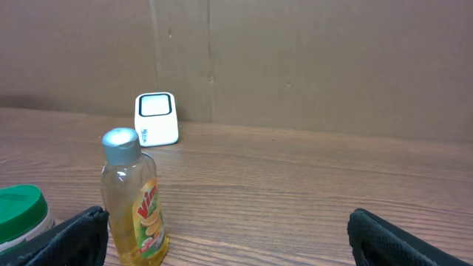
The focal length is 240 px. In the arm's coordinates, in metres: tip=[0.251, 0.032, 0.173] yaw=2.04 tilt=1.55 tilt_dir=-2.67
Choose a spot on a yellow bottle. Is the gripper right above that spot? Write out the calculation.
Yellow bottle: at (128, 184)
Going straight down, the gripper lands: below the picture
Offset right in the picture ≈ -0.098 m
Offset up in the picture ≈ 0.109 m
Picture right, in the arm's axes = (cos(yaw), sin(yaw)) = (cos(2.04), sin(2.04)) = (-0.452, 0.892)
Picture up, in the arm's axes = (-sin(yaw), cos(yaw)) = (-0.892, -0.452)
Move = offset right * picture right + offset up * picture up = -0.098 * (-0.452, 0.892) + 0.109 * (-0.892, -0.452) = (-0.053, -0.137) m
Target = tip + move = (0.251, 0.032) + (-0.053, -0.137) = (0.198, -0.105) m
Distance to move = sqrt((-0.053)^2 + (-0.137)^2) = 0.147 m
Lined up (within 0.02 m)? 0.147 >= 0.02, so no
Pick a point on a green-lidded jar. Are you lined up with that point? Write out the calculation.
Green-lidded jar: at (26, 219)
Going straight down, the gripper lands: below the picture
Offset right in the picture ≈ -0.185 m
Offset up in the picture ≈ 0.086 m
Picture right, in the arm's axes = (cos(yaw), sin(yaw)) = (cos(2.04), sin(2.04)) = (-0.452, 0.892)
Picture up, in the arm's axes = (-sin(yaw), cos(yaw)) = (-0.892, -0.452)
Move = offset right * picture right + offset up * picture up = -0.185 * (-0.452, 0.892) + 0.086 * (-0.892, -0.452) = (0.007, -0.204) m
Target = tip + move = (0.251, 0.032) + (0.007, -0.204) = (0.258, -0.172) m
Distance to move = sqrt(0.007^2 + (-0.204)^2) = 0.204 m
Lined up (within 0.02 m)? 0.204 >= 0.02, so no
